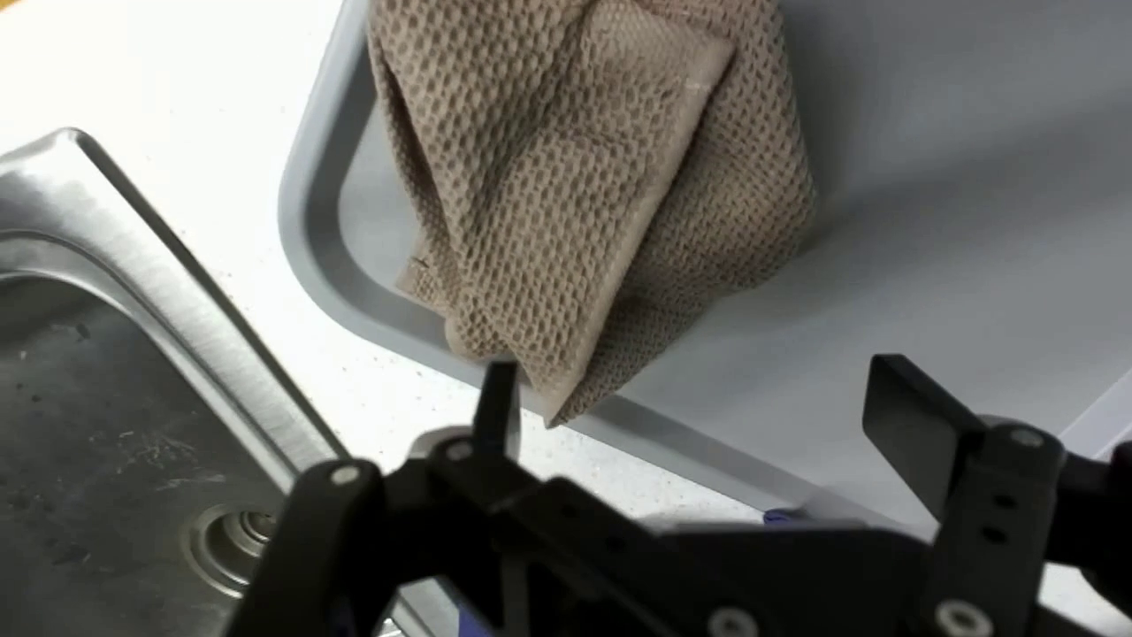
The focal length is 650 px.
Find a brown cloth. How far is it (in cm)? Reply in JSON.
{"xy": [583, 195], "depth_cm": 22.0}
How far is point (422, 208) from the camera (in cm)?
23.6
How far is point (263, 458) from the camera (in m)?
0.344
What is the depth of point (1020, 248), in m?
0.291
